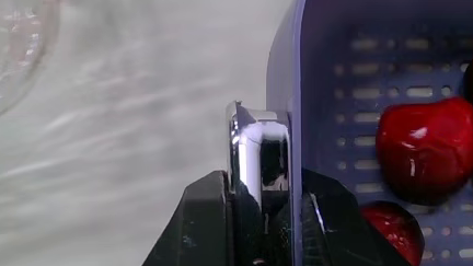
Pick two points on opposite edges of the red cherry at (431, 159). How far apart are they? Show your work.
Physical span ≈ 2.8 cm
Endpoints: (424, 104), (437, 201)
Apparent span = √((437 - 424)² + (201 - 104)²) = 98 px
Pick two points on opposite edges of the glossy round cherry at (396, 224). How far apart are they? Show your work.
Physical span ≈ 1.9 cm
Endpoints: (374, 202), (423, 251)
Apparent span = √((423 - 374)² + (251 - 202)²) = 69 px
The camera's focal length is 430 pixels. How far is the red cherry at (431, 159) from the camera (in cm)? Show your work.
Depth = focal length × physical span / apparent span = 430 × 2.8 / 98 = 12.3 cm
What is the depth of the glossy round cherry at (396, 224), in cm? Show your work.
Depth = focal length × physical span / apparent span = 430 × 1.9 / 69 = 11.8 cm
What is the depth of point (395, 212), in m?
0.124
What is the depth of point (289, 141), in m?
0.076
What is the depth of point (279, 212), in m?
0.076
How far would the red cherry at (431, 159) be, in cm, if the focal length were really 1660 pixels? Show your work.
Depth = focal length × physical span / apparent span = 1660 × 2.8 / 98 = 47.4 cm
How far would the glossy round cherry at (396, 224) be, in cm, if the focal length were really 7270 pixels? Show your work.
Depth = focal length × physical span / apparent span = 7270 × 1.9 / 69 = 200.2 cm
